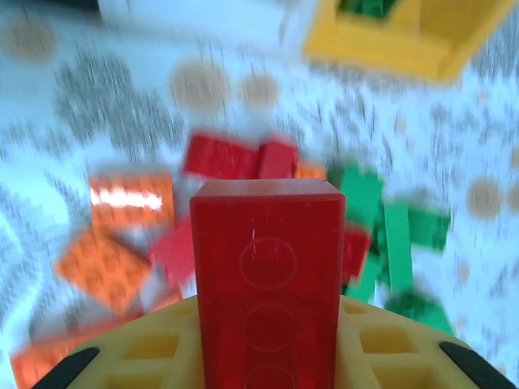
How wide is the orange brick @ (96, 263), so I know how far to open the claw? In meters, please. Somewhere near 0.034 m.
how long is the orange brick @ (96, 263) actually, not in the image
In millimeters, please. That's around 48 mm.
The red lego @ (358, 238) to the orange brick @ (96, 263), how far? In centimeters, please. Looks like 16.0 cm.
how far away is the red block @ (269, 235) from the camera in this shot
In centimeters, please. It's 6.0 cm away.
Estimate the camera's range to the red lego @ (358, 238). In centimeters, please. Roughly 19.8 cm from the viewpoint.
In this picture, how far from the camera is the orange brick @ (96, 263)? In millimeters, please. The camera is 188 mm from the orange brick @ (96, 263).
